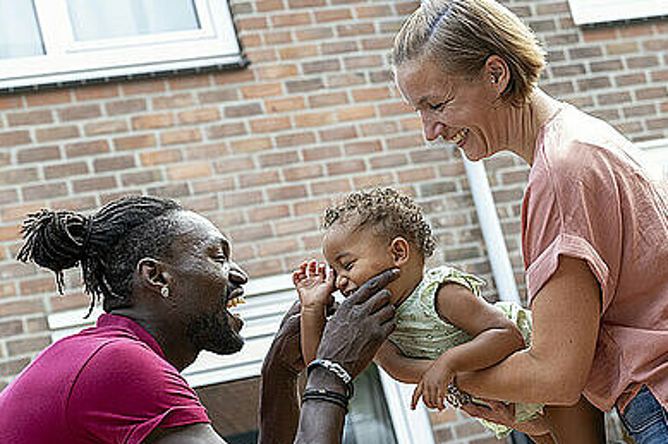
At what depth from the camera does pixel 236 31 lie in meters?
6.63

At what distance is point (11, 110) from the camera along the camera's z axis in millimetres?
6187

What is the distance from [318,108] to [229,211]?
0.71 metres

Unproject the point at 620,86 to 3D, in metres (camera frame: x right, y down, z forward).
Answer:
(1.48, -0.70, 7.03)

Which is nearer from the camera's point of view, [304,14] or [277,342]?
[277,342]

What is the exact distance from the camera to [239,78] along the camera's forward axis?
257 inches

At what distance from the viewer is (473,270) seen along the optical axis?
6528mm

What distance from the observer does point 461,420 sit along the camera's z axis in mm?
6301

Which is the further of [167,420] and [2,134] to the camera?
[2,134]

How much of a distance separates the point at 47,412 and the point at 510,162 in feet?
15.2

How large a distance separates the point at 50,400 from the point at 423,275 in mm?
907

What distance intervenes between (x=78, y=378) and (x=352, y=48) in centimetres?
460

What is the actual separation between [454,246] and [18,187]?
208 centimetres

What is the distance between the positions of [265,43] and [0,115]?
4.32 ft

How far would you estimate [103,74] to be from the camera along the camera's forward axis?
6.33m

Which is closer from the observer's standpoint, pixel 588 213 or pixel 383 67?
pixel 588 213

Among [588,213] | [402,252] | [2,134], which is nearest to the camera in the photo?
[588,213]

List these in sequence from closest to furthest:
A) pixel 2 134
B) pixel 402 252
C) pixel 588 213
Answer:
1. pixel 588 213
2. pixel 402 252
3. pixel 2 134

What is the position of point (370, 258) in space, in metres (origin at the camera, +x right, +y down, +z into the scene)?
(0.08, 0.08, 2.86)

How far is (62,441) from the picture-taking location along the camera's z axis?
2323mm

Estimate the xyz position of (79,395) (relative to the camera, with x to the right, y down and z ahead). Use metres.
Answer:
(-0.44, 0.30, 2.31)

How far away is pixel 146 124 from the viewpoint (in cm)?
636

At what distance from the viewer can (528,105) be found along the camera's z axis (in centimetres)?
232
